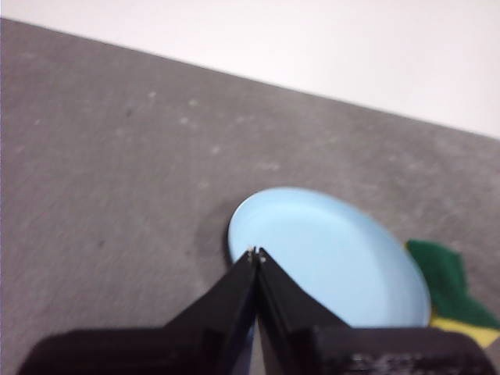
- end effector tip to the plate seen at x=337, y=253 distance: 27.2 centimetres
